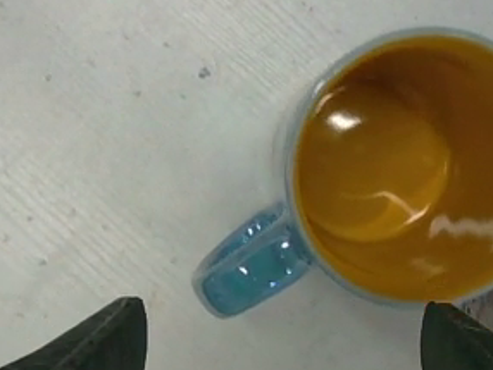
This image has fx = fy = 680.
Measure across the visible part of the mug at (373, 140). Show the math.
Physical size: about 7.7 cm
Edges: (367, 44), (384, 301)
Apparent size = sqrt((384 - 367)^2 + (301 - 44)^2) = 258 px
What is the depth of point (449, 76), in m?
0.23
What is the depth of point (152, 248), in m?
0.31
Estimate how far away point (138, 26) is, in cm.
29.9
